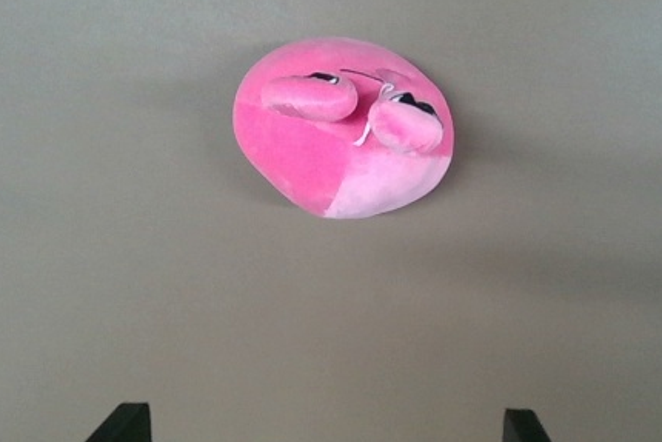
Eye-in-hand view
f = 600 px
The toy at (341, 122) width?
A: 9.0 centimeters
B: 16.6 centimeters

B

How far into the scene is the toy at (341, 122), counting from the camera?
A: 41.8 centimeters
B: 19.1 centimeters

A

